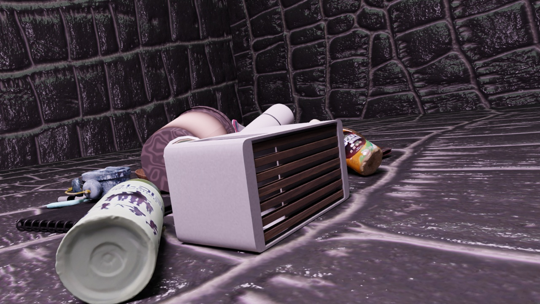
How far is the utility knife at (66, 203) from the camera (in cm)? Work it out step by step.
Opposite edges: (43, 206), (89, 200)
Actual size across the line of sight ≈ 9.2 cm
Size in the image = √((89 - 43)² + (206 - 200)²) = 46 px
Focal length ≈ 390 px
Depth = focal length · actual size / size in the image = 390 · 9.2 / 46 = 78.0 cm
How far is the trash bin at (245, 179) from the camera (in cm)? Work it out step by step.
Opposite edges: (168, 183), (349, 184)
Actual size across the line of sight ≈ 23.3 cm
Size in the image = √((349 - 168)² + (184 - 183)²) = 181 px
Depth = focal length · actual size / size in the image = 390 · 23.3 / 181 = 50.2 cm
